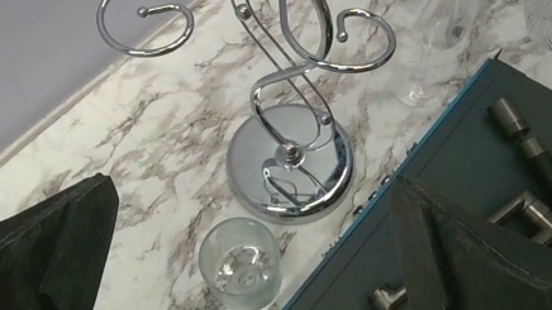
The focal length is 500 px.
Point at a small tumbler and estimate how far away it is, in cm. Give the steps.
Pixel: (239, 253)
Opposite edges: (199, 265), (280, 265)
Size in pixels = 280 − 199 = 81 px
Real size ≈ 7.3 cm
Depth = focal length × real size / size in pixels = 500 × 7.3 / 81 = 45.1 cm
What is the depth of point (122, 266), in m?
0.53
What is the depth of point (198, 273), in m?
0.52
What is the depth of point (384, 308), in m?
0.43
